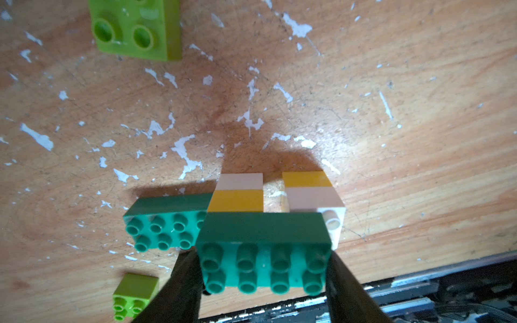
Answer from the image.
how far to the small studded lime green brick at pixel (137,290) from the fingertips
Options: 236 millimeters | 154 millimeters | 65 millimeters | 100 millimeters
154 millimeters
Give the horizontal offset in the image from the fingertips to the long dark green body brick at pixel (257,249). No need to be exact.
2 millimeters to the left
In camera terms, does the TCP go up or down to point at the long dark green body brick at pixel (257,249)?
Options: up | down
up
